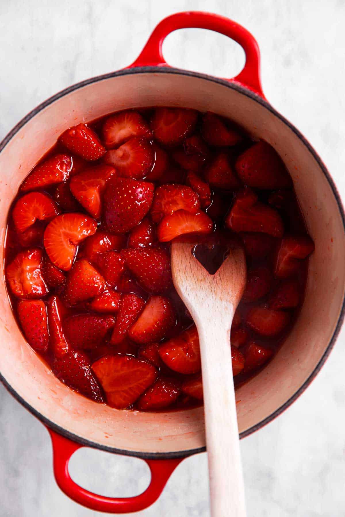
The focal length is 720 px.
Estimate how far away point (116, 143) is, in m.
0.488
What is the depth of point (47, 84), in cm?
50.6
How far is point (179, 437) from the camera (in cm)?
45.4
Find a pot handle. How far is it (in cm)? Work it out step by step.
Position in the image: (210, 24)
Edges: (152, 32), (259, 55)
Size in the image = √((259 - 152)² + (55 - 32)²) = 109 px
True size ≈ 6.4 cm
Distance = focal length × true size / size in the image = 720 × 6.4 / 109 = 42.3 cm
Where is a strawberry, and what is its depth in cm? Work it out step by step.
Position in the image: (123, 378)
Edges: (95, 374), (153, 382)
Size in the image = √((153 - 95)² + (382 - 374)²) = 59 px
True size ≈ 3.9 cm
Distance = focal length × true size / size in the image = 720 × 3.9 / 59 = 47.6 cm
